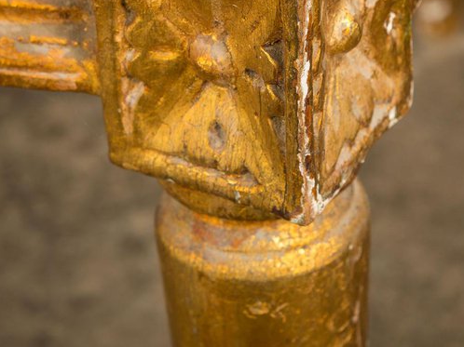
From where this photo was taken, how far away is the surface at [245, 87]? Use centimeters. Approximately 44.7 centimeters
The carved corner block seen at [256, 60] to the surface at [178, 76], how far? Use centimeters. Approximately 2.7 centimeters
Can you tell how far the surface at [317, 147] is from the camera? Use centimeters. Approximately 44.8 centimeters
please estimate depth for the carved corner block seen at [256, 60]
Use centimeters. Approximately 43.8 centimeters
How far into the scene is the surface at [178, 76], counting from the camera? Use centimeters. Approximately 45.7 centimeters
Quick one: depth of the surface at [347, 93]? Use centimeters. Approximately 46.5 centimeters
